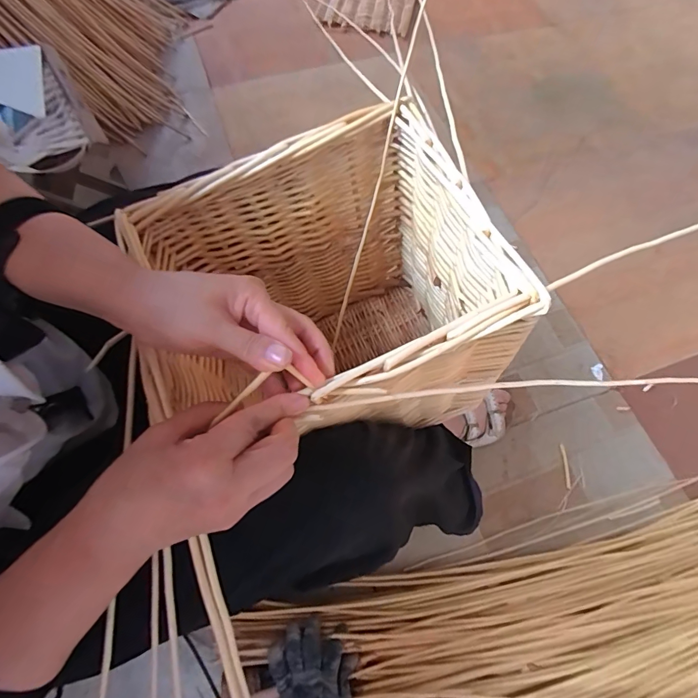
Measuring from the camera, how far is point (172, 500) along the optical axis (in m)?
0.208

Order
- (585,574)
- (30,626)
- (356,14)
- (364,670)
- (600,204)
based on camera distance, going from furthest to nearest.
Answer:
(356,14)
(600,204)
(585,574)
(364,670)
(30,626)

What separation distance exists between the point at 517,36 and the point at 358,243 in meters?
1.208

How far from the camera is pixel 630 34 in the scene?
1273mm

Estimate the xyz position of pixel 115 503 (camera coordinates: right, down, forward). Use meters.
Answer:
(-0.124, 0.082, 0.215)

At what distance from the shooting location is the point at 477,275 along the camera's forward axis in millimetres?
336

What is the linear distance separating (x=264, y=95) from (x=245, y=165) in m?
0.967

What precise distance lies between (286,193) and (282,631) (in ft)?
1.911

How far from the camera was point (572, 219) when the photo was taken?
3.399 ft

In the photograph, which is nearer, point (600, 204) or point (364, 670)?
point (364, 670)

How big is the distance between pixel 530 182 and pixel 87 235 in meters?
1.131

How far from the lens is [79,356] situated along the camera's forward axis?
0.381m

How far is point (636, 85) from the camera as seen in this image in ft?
3.951

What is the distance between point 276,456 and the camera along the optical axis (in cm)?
23.3

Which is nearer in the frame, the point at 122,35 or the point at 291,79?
the point at 122,35

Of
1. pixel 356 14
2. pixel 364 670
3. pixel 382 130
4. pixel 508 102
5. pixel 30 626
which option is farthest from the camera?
pixel 356 14

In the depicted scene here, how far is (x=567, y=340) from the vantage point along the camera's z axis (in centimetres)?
83.9

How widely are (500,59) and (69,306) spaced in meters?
1.377

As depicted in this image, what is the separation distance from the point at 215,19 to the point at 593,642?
1.754m

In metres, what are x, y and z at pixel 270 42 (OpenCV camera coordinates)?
(-0.247, -0.961, 1.232)

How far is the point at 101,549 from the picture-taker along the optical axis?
215 millimetres

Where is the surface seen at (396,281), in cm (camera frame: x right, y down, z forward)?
(7.2, -10.4, 60.5)

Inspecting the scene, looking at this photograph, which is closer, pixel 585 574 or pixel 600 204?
pixel 585 574
